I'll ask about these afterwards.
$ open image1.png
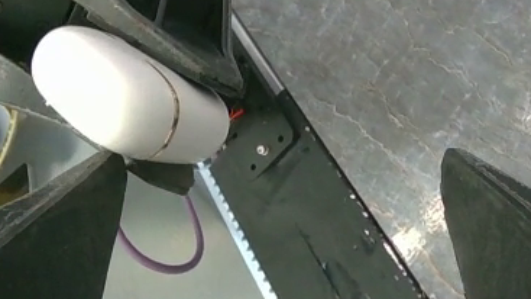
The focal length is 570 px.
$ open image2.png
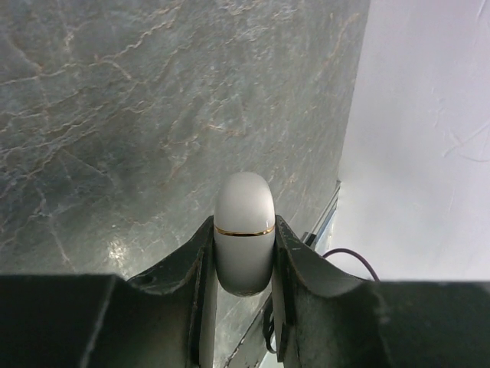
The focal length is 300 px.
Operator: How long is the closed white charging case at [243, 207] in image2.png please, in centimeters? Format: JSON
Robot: {"estimate_cm": 4.7}
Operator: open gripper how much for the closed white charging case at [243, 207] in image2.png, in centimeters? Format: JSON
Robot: {"estimate_cm": 2.2}
